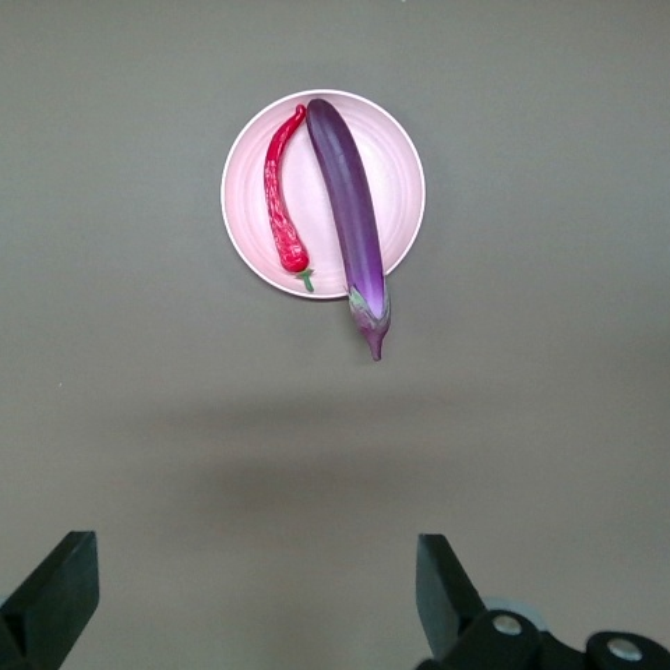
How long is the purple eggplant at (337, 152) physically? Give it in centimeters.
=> Roughly 23.0cm at its longest.
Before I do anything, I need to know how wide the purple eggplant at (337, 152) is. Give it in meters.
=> About 0.036m across.
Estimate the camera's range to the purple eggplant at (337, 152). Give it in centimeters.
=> Depth: 49.3cm.
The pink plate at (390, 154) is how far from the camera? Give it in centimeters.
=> About 52.7cm from the camera.
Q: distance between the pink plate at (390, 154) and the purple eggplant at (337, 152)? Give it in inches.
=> ~2.6in
